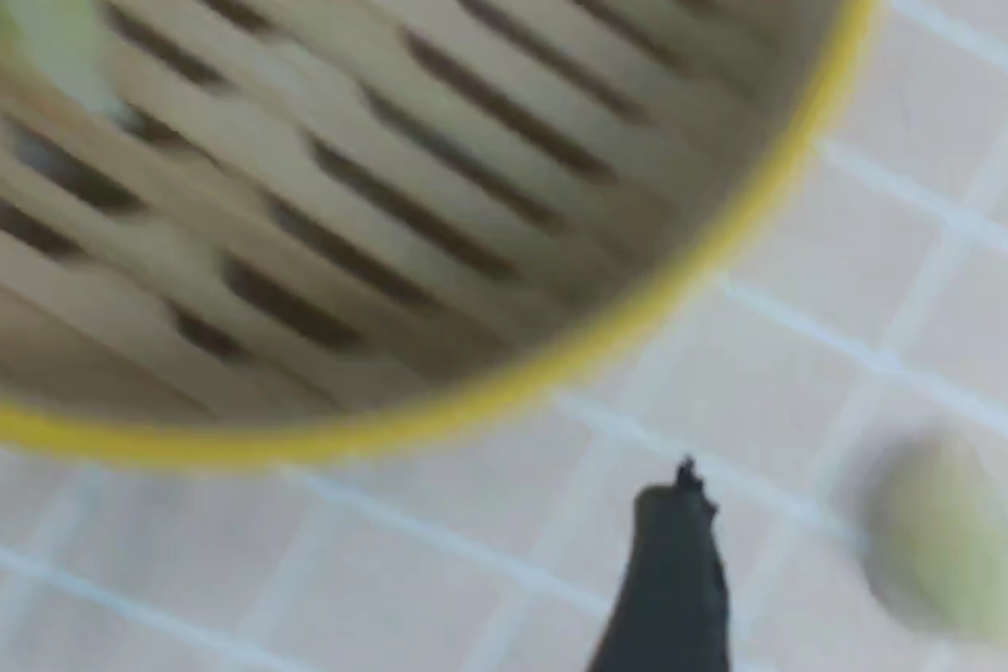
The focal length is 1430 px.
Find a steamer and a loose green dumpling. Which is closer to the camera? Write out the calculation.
Steamer: pixel (229, 441), depth: about 24.4 cm
Loose green dumpling: pixel (948, 543), depth: about 32.4 cm
Comparison: 24.4 < 32.4
Answer: steamer
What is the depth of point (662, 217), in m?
0.279
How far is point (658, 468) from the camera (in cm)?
31.7
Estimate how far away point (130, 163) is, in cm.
27.2
